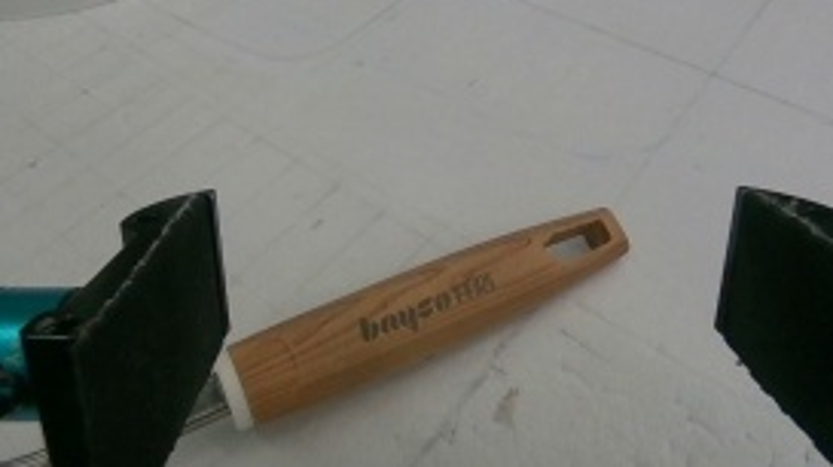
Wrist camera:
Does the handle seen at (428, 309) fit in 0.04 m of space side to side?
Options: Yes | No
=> Yes
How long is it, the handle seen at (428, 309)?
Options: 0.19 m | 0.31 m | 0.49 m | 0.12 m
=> 0.12 m
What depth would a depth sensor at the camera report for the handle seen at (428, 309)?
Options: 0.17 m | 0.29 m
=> 0.17 m
